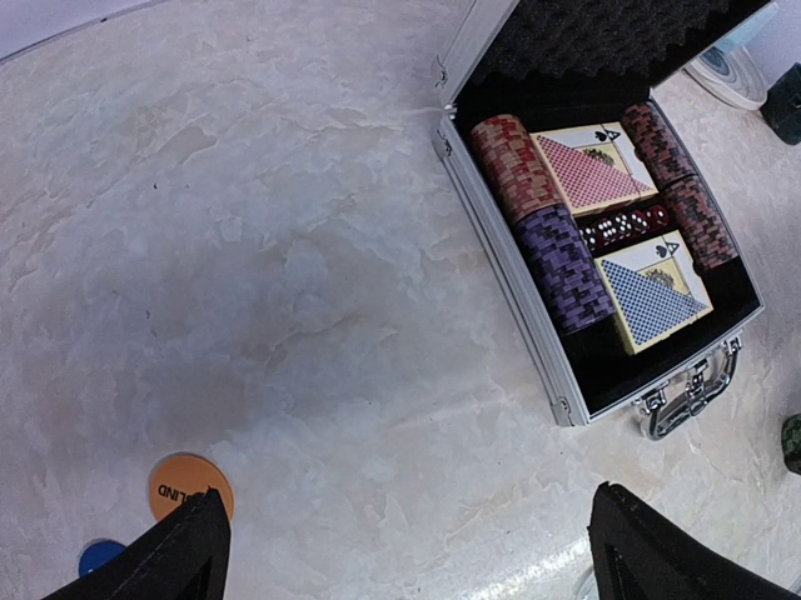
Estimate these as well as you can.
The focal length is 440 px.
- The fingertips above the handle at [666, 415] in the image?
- No.
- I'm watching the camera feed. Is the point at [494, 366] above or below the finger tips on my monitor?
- In the image, the point at [494, 366] is above the finger tips.
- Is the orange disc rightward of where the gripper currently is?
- No.
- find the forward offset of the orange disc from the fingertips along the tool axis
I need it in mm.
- Roughly 81 millimetres ahead of the tips.
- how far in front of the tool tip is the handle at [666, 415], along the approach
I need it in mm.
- The handle at [666, 415]: 132 millimetres.
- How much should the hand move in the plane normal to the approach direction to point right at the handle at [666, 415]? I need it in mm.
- Shift 178 millimetres right and 95 millimetres down.
